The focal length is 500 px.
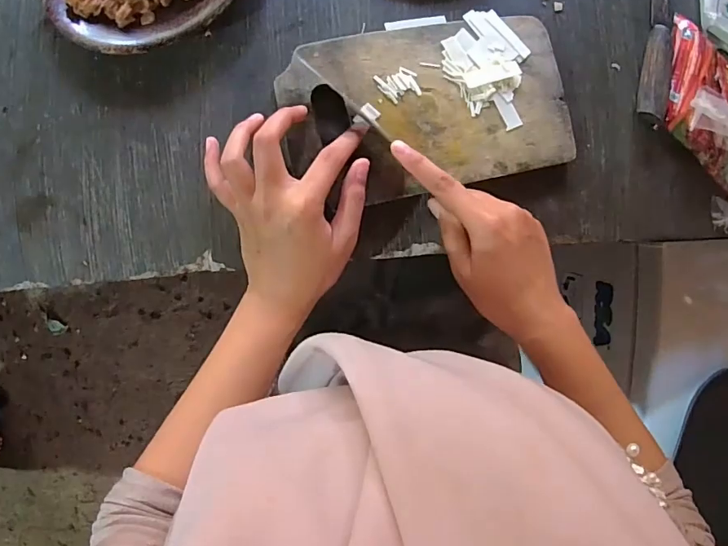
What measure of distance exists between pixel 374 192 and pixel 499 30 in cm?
17.7

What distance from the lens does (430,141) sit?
1.228 feet

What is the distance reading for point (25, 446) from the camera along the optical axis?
1244 mm

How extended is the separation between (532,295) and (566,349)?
0.044m

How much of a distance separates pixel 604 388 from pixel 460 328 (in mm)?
266

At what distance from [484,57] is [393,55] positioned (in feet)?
0.248

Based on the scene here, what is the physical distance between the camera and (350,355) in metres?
0.258

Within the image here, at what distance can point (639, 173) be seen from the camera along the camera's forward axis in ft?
1.413

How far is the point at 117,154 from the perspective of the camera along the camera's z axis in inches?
13.74

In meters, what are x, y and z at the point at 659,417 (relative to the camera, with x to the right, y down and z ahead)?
(0.406, 0.193, 0.575)

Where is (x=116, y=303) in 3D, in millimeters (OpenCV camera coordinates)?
(-675, 81, 1250)

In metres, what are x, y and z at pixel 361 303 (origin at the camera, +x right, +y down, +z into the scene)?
(-0.003, 0.040, 0.641)

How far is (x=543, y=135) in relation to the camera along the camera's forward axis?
15.31 inches

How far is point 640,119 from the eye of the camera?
0.424 m

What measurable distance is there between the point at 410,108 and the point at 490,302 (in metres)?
0.157

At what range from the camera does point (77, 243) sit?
35.2 cm

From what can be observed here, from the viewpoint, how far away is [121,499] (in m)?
0.308

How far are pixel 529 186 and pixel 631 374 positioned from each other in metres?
0.381
